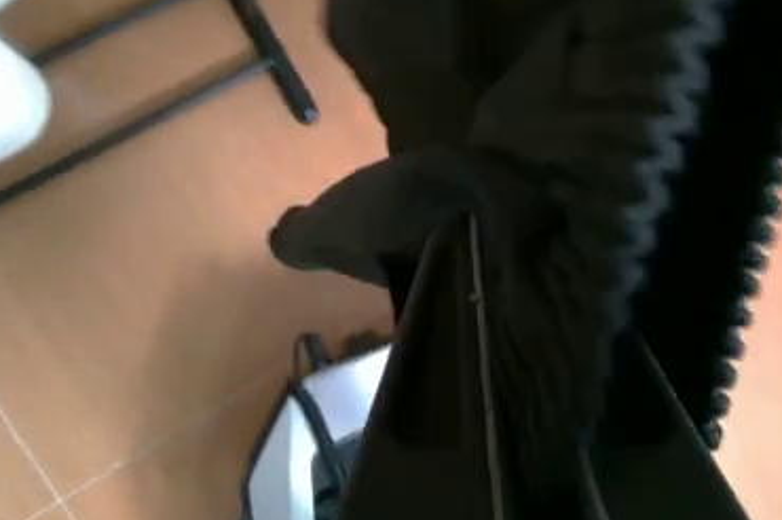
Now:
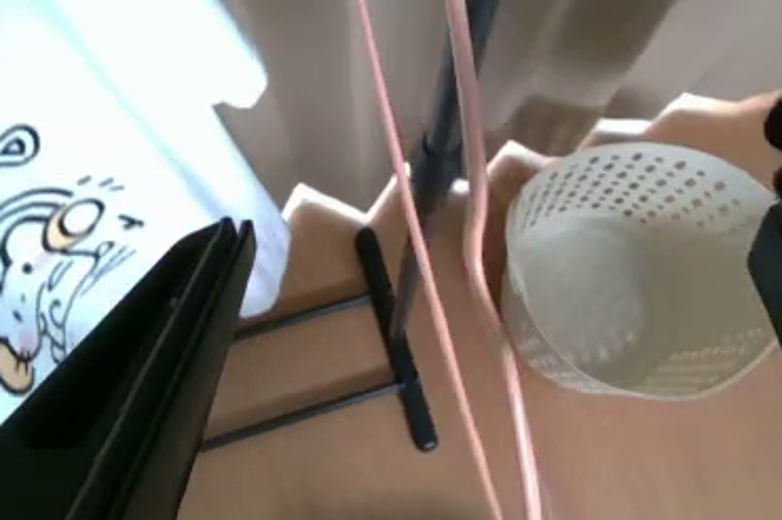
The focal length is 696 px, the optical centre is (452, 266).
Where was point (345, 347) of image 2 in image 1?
[200, 34]
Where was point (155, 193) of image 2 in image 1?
out of view
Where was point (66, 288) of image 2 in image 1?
out of view
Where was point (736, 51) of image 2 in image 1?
out of view
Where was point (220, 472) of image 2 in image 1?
[105, 178]
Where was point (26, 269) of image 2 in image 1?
out of view
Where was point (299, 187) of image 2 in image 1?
out of view
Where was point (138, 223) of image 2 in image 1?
out of view
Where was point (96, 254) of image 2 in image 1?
out of view
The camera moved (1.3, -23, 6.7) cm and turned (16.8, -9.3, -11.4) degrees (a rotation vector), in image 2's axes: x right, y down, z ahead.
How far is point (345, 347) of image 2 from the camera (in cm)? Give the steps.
Same point in image 1: (200, 34)
Lens distortion: small
Corrected for the turn = (200, 34) rotated by (-16.8, 9.3, 11.4) degrees = (358, 220)
Disparity in y = 220 − 347 = -127 px
Pixels from centre = 220 − 266 = -46 px
Depth = (focal length × move down − pixels from centre × move ahead) / disparity = (696 × (-23) − (-46) × 6.7) / (-127) = (-16008 − (-308.2)) / (-127) = -15699.8 / (-127) = 123.6 cm
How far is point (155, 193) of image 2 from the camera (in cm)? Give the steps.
Same point in image 1: out of view, so can't triangulate
Depth ≈ 55.5 cm
